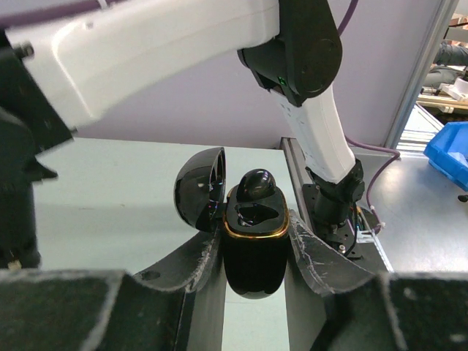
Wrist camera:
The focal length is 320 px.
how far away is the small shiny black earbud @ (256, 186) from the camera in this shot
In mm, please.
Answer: Roughly 121 mm from the viewpoint.
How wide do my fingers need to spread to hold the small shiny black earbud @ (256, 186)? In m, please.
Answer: Maybe 0.015 m.
